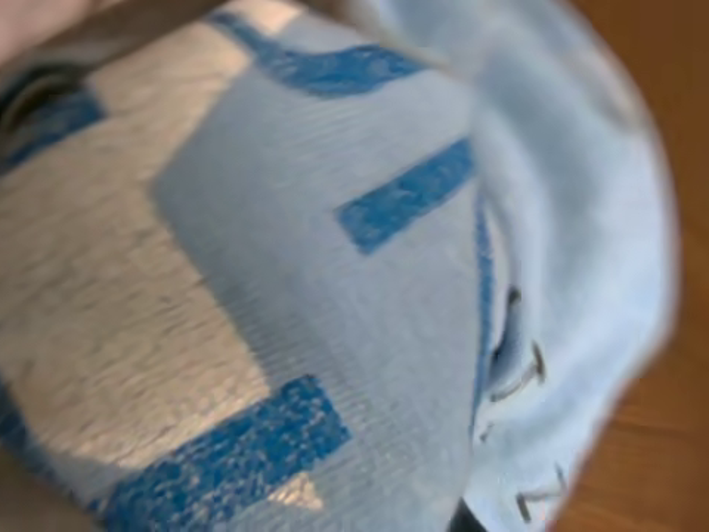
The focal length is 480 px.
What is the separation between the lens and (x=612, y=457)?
0.512 metres

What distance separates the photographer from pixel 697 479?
0.606 meters

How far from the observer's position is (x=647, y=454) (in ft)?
1.800

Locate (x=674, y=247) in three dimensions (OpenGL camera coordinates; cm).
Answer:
(41.2, 2.4, -61.0)

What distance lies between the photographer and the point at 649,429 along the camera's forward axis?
55.4 cm

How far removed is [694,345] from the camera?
0.622 metres

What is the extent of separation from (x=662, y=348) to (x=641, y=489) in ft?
0.550

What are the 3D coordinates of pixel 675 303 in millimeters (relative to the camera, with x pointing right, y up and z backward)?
(409, -48, -603)

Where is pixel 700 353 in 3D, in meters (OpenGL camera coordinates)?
(0.462, -0.117, -0.630)

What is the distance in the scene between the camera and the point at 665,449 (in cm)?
57.0

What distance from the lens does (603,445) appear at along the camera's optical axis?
0.505 m

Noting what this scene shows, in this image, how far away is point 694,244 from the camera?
2.097 ft

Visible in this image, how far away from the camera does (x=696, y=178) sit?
0.533 m
